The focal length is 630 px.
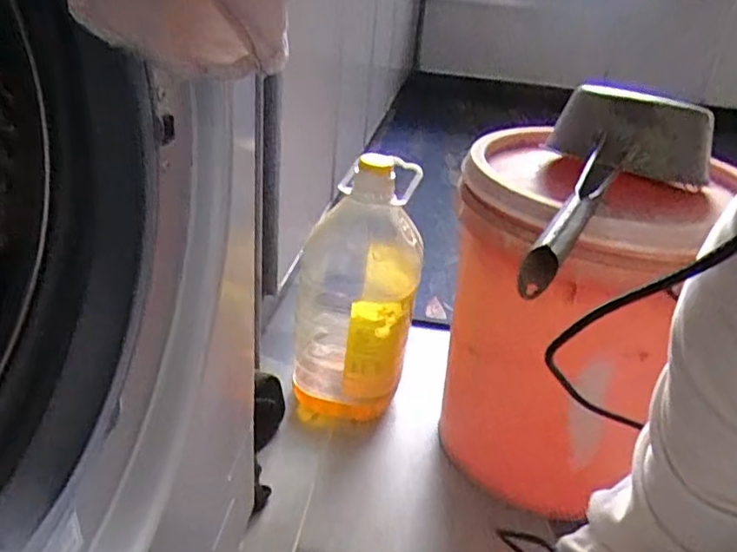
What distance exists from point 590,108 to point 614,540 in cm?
46.7

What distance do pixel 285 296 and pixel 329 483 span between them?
0.380m

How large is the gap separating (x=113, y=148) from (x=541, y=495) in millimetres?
596

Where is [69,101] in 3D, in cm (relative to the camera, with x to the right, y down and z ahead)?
(-16.4, -9.6, 34.8)

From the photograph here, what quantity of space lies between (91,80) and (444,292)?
0.962 m

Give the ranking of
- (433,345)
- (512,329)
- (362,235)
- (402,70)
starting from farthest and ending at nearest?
(402,70) > (433,345) > (362,235) > (512,329)

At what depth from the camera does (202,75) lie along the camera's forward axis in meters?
0.328

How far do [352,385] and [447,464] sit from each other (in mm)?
154

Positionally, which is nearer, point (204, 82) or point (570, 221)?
point (204, 82)

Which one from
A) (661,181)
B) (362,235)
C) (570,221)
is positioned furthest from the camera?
(362,235)

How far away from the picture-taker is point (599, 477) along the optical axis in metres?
0.699

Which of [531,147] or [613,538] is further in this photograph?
[531,147]

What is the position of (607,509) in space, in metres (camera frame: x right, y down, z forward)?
(0.145, 0.142, 0.385)

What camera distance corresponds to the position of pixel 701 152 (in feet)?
2.078

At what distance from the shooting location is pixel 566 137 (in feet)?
2.271

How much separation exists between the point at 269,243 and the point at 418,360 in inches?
12.87

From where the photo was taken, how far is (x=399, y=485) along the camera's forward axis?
765mm

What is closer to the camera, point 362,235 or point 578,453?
point 578,453

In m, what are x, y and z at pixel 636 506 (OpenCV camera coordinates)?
(0.143, 0.123, 0.338)

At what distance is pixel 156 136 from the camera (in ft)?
1.142

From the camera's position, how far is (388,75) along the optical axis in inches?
94.73

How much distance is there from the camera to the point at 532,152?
2.307 ft

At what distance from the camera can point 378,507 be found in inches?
29.00
